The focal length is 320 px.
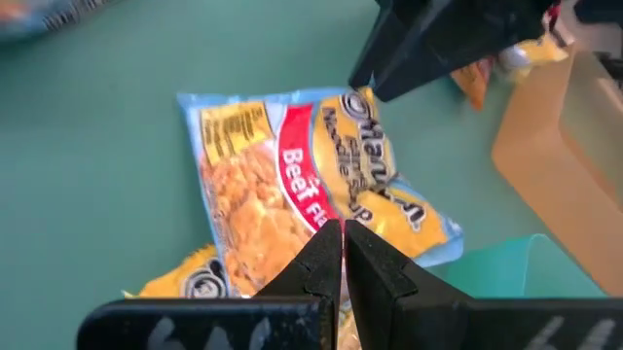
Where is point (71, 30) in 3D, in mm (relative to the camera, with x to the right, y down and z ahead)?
(-133, -81, 171)

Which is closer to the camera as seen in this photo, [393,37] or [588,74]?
[393,37]

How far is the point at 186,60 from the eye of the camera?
198 mm

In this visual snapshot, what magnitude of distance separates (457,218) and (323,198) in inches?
7.17

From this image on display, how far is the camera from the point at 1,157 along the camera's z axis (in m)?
0.144

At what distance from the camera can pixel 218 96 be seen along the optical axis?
0.199 metres

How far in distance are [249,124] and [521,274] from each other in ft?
0.622

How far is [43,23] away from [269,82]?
0.410 ft

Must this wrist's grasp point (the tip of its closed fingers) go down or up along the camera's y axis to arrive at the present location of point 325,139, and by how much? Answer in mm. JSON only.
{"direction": "up", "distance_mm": 39}

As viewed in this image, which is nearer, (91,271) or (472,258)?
(91,271)

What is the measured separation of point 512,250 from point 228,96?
0.218 metres

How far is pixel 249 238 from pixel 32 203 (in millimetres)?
104

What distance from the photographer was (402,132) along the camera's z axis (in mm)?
276

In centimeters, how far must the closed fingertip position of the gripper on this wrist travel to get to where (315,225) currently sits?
3.7

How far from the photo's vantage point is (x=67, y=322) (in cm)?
14.0

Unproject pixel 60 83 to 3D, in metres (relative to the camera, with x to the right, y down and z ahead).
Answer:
(-0.132, -0.050, 0.162)

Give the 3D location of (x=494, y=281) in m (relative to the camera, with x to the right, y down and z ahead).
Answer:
(0.121, 0.069, 0.209)

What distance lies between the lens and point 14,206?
0.142 metres

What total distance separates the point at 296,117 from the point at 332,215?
0.056 metres

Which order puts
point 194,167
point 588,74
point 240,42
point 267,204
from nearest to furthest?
point 267,204
point 194,167
point 240,42
point 588,74

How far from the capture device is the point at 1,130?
146mm

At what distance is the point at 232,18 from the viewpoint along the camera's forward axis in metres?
0.222

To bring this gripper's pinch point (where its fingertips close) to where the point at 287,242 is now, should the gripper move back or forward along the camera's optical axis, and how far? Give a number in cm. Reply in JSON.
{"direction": "forward", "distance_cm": 2.9}

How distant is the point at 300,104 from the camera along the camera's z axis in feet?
0.562

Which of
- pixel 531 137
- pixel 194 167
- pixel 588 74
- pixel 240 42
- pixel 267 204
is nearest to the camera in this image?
pixel 267 204

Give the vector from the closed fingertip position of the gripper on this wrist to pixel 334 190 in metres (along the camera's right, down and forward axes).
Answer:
(0.000, -0.013, 0.043)

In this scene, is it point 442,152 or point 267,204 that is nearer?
point 267,204
